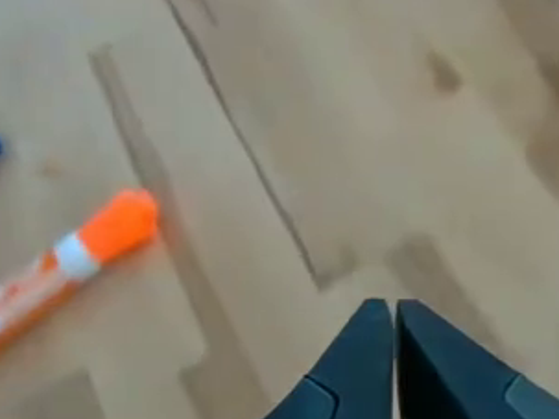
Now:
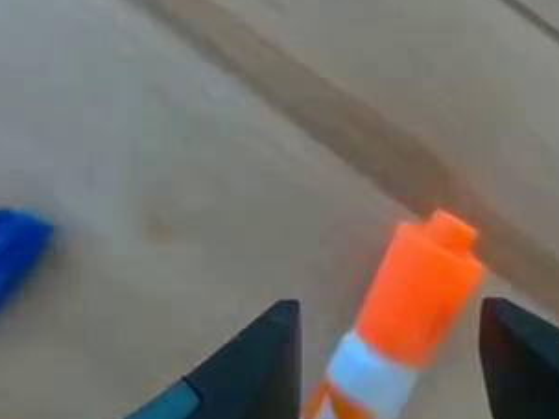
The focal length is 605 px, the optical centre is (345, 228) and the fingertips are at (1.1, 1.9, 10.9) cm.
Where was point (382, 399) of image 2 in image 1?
[69, 269]
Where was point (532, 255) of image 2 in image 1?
[186, 243]
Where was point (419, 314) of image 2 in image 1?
[115, 239]
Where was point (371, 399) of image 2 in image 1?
[65, 266]
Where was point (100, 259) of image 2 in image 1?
[15, 173]
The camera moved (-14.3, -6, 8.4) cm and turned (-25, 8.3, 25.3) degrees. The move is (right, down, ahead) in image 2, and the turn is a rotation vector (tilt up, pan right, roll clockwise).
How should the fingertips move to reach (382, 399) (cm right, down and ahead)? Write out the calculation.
In image 1: (69, 269)
Lens distortion: small
Corrected for the turn = (69, 269) rotated by (25, -8.3, -25.3) degrees = (-62, 149)
Parallax in x = -62 - 382 = -444 px
Pixels from centre = -62 - 345 = -407 px
Depth = (focal length * move right - pixels from centre * move ahead) / parallax = (605 * (-14.3) - (-407) * 8.4) / (-444) = (-8651.5 - (-3418.8)) / (-444) = -5232.7 / (-444) = 11.8 cm
Right of the camera = (x - centre x) * depth / focal length = (382 - 345) * 11.8 / 605 = 0.7 cm
Down from the camera = (y - centre y) * depth / focal length = (399 - 228) * 11.8 / 605 = 3.3 cm
Offset = (right, down, depth) - fingertips = (0.7, 3.3, 11.8) - (1.1, 1.9, 10.9) = (-0.4, 1.4, 0.9) cm
Between the fingers? maybe
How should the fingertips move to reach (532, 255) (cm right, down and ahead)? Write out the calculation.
In image 1: (186, 243)
Lens distortion: small
Corrected for the turn = (186, 243) rotated by (25, -8.3, -25.3) degrees = (39, 66)
Parallax in x = 39 - 532 = -493 px
Pixels from centre = 39 - 345 = -306 px
Depth = (focal length * move right - pixels from centre * move ahead) / parallax = (605 * (-14.3) - (-306) * 8.4) / (-493) = (-8651.5 - (-2570.4)) / (-493) = -6081.1 / (-493) = 12.3 cm
Right of the camera = (x - centre x) * depth / focal length = (532 - 345) * 12.3 / 605 = 3.8 cm
Down from the camera = (y - centre y) * depth / focal length = (255 - 228) * 12.3 / 605 = 0.5 cm
Offset = (right, down, depth) - fingertips = (3.8, 0.5, 12.3) - (1.1, 1.9, 10.9) = (2.7, -1.4, 1.4) cm
Between the fingers? no
